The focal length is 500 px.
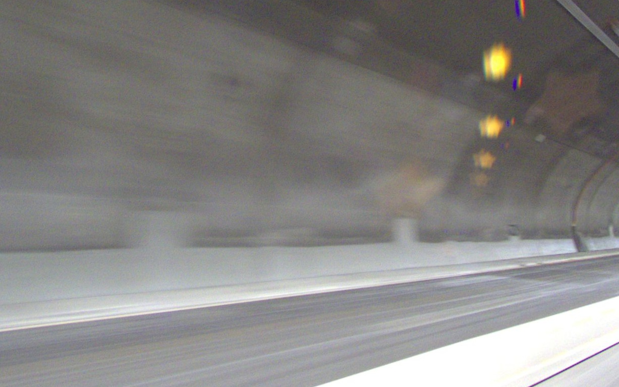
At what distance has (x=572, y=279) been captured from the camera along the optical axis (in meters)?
15.7

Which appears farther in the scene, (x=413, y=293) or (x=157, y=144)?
(x=413, y=293)

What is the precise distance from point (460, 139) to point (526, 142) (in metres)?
5.42

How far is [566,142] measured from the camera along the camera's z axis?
25840mm

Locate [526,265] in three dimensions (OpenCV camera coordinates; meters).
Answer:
(8.42, 2.77, 21.03)

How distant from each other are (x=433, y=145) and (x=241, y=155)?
8435 mm

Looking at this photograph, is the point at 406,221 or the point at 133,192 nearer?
the point at 133,192

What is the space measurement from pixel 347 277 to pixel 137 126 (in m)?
6.88

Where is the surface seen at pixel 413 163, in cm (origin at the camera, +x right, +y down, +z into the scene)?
(346, -95, 1784)

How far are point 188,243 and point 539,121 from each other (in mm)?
16855

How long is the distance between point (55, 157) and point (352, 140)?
28.2ft

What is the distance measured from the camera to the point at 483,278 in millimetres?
15416

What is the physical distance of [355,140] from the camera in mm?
15153

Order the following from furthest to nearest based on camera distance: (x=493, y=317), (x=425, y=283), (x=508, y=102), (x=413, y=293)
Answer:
(x=508, y=102) > (x=425, y=283) > (x=413, y=293) > (x=493, y=317)

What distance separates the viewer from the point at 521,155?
23.5 m

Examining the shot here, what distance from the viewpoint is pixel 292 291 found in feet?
37.0

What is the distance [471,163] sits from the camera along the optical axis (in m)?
20.8

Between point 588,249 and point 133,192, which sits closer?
point 133,192

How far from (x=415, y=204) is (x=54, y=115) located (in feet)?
42.8

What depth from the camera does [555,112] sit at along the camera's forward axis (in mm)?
22408

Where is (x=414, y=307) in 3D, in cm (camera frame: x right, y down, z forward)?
(193, 205, 965)

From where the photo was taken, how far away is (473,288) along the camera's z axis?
13088mm

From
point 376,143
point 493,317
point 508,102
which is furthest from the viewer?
point 508,102
